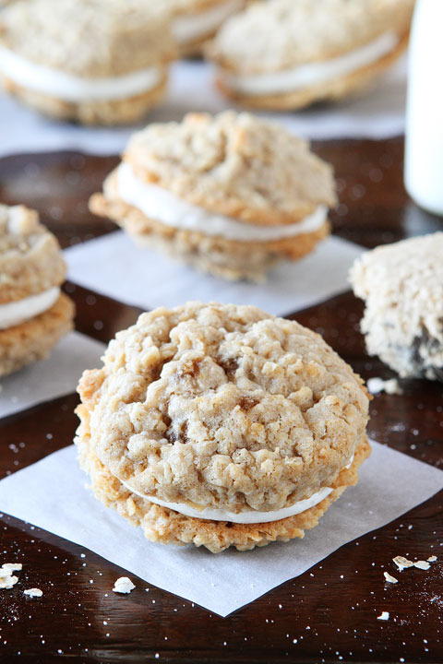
Which one is closer up, the white parchment paper square located at x=186, y=283 or the bottom oatmeal cookie located at x=220, y=427? -> The bottom oatmeal cookie
Is the bottom oatmeal cookie located at x=220, y=427 more than 20cm wide, edge to edge? Yes or no? -> No
